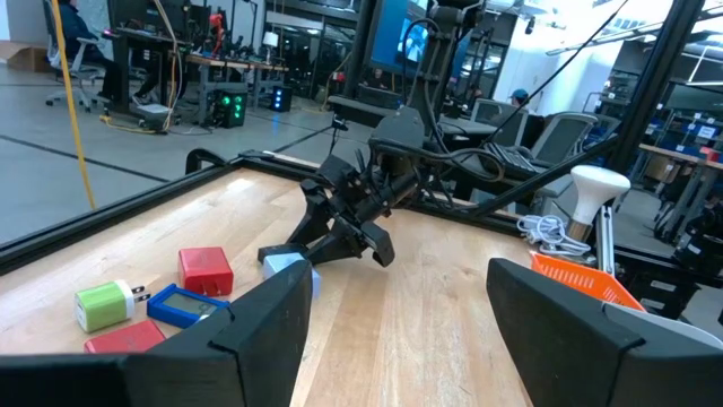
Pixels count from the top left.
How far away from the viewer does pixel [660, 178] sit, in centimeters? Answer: 425.7 cm
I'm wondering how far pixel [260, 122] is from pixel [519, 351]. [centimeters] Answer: 488.2 cm
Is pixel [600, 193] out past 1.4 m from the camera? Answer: no
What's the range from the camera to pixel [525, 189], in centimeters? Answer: 72.1 cm
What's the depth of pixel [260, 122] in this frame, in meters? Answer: 4.643 m
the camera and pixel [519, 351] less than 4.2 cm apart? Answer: no
